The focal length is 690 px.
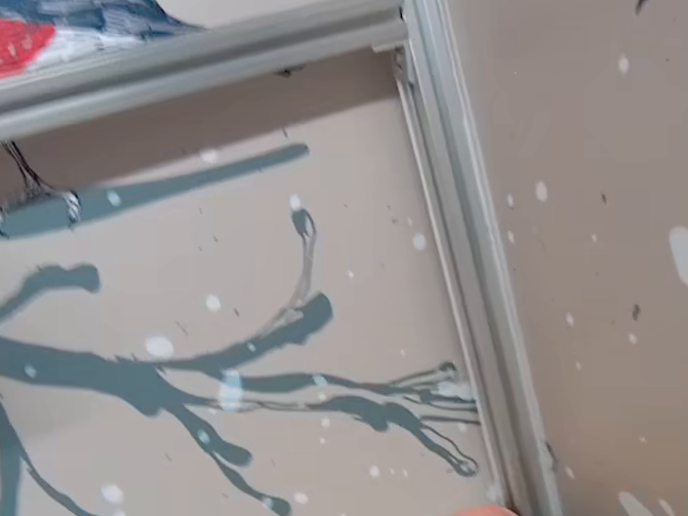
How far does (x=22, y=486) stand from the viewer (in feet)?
1.680

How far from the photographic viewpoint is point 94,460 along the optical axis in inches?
20.80

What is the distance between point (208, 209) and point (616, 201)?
303 millimetres

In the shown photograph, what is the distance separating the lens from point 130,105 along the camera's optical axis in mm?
477

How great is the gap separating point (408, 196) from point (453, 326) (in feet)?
0.381

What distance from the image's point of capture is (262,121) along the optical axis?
1.844 ft

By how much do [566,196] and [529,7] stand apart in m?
0.108

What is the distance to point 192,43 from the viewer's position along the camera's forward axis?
1.592ft

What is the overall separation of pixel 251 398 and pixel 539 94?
30.8 cm

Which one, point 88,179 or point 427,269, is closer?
point 88,179

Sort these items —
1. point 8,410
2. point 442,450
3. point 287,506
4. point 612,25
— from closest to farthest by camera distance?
1. point 612,25
2. point 8,410
3. point 287,506
4. point 442,450

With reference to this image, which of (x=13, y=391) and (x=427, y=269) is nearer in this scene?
(x=13, y=391)

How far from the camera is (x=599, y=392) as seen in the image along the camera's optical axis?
0.471m

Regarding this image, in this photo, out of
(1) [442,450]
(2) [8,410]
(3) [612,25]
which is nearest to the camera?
(3) [612,25]

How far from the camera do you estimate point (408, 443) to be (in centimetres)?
60.4

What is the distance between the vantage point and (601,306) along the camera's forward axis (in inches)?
17.55

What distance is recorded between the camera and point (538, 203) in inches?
19.05

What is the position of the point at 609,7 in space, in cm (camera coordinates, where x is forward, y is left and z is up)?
(37.5, -14.0, 11.9)

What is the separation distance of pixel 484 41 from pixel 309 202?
0.584 feet

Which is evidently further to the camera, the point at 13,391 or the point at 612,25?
the point at 13,391

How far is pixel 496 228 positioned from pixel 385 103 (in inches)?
5.28

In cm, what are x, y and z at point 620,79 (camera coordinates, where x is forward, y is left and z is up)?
(37.9, -15.0, 8.6)

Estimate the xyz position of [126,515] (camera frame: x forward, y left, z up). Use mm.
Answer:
(533, 170, -190)
